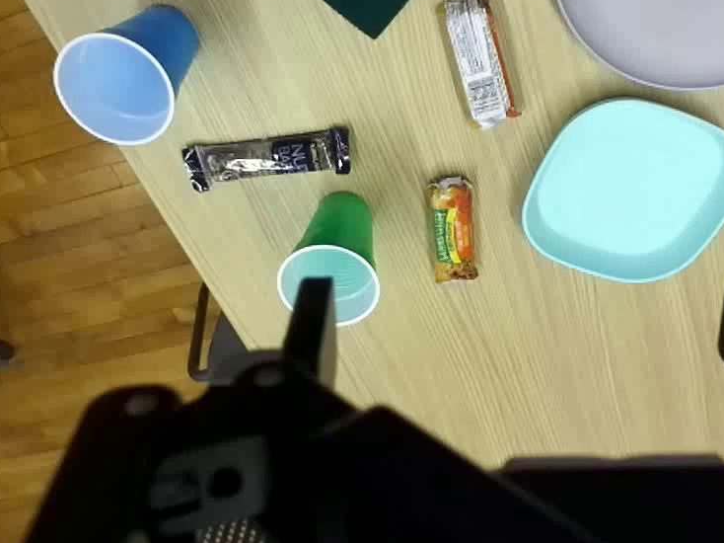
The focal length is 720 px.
The photo places the light-blue square dish at a depth of 702 mm.
Between the blue cup @ [156, 51] and the dark wrapped bar @ [267, 158], the one lying at greater depth is the dark wrapped bar.
Out of the silver-and-orange bar @ [480, 57] and the orange-and-green wrapped bar @ [454, 231], the one further from the camera is the orange-and-green wrapped bar.
For the light-blue square dish, the width is 183 mm.
From the lens, the green cup @ [338, 229] is about 655 mm away.
